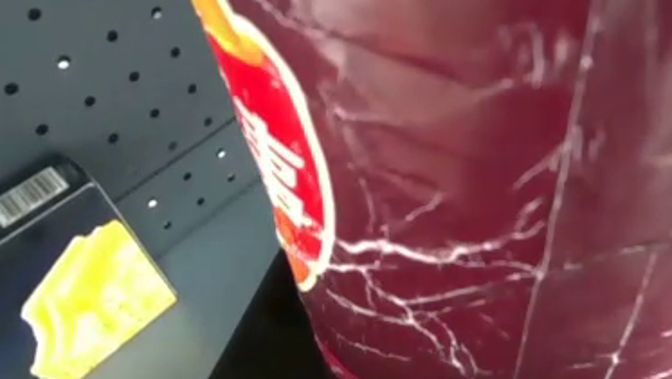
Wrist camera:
Q1. From where this photo was taken, how far away is the point at (190,156)?
A1. 35.9 cm

Q2. Estimate the distance from the camera to the point at (170,195).
A2. 36.3 cm

Q3. Quick one: the point at (211,340) or the point at (72,4), which is farther out from the camera?
A3. the point at (211,340)

